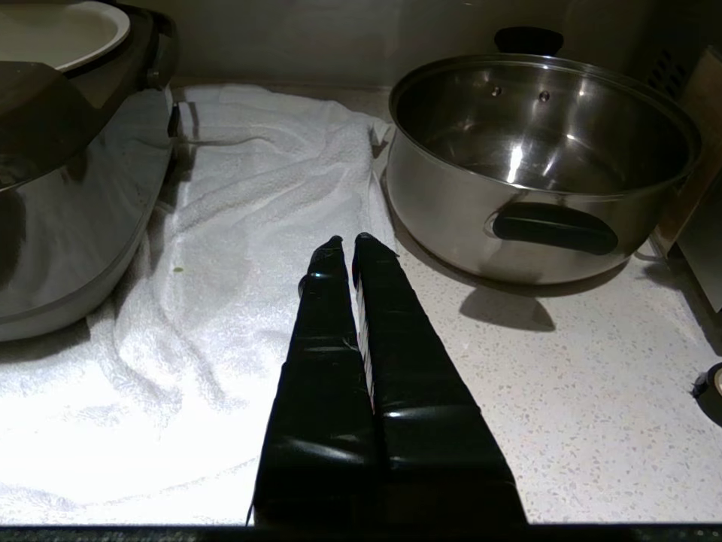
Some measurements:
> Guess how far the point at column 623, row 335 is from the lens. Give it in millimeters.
344 millimeters.
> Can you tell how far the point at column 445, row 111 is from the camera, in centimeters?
45.3 centimeters.
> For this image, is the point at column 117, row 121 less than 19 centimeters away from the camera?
No.
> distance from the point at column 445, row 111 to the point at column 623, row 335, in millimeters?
241 millimeters.
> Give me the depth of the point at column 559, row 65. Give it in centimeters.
44.3 centimeters.
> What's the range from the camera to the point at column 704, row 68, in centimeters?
37.0 centimeters.
